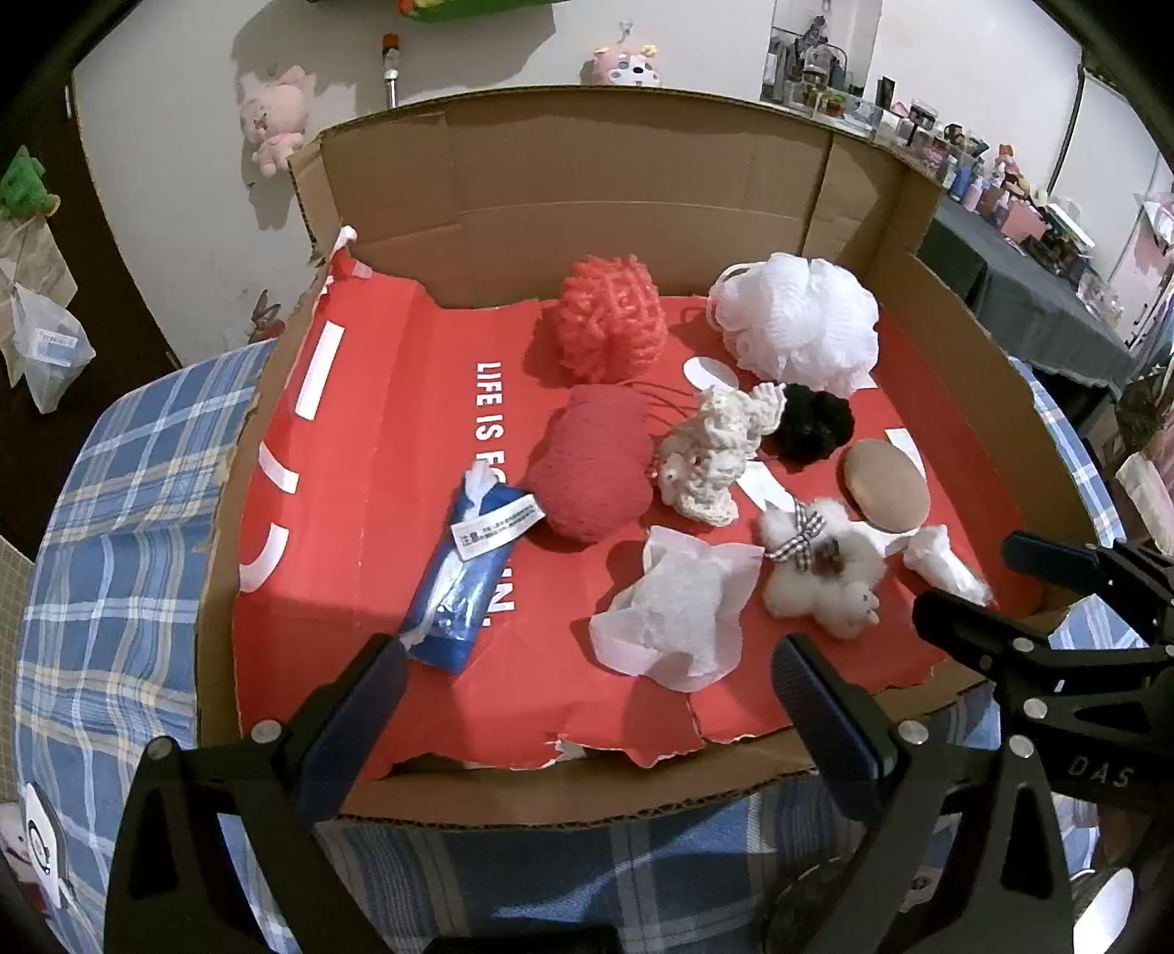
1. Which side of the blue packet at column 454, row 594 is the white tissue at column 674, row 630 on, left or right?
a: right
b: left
a
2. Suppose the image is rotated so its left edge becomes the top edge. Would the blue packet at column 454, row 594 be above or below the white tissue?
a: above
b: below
a
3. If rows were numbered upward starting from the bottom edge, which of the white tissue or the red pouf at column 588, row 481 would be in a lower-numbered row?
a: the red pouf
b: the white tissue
b
